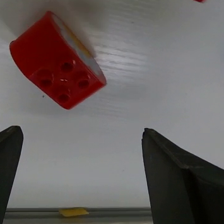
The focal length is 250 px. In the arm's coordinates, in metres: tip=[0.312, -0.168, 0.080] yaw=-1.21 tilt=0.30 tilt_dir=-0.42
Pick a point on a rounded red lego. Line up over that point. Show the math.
Rounded red lego: at (57, 64)
Spot straight below the gripper: (72, 106)
Error right in the image ≈ -0.008 m
Error up in the image ≈ 0.034 m
Image right, in the arm's axes = (cos(yaw), sin(yaw)) = (cos(-1.21), sin(-1.21)) = (0.353, -0.936)
Image up, in the arm's axes = (-sin(yaw), cos(yaw)) = (0.936, 0.353)
Move = error right × image right + error up × image up = -0.008 × (0.353, -0.936) + 0.034 × (0.936, 0.353) = (0.029, 0.019) m
Target = tip + move = (0.312, -0.168) + (0.029, 0.019) = (0.341, -0.149) m
Distance to move = √(0.029² + 0.019²) = 0.035 m
Lined up already (within 0.02 m)? 0.035 ≥ 0.02, so no
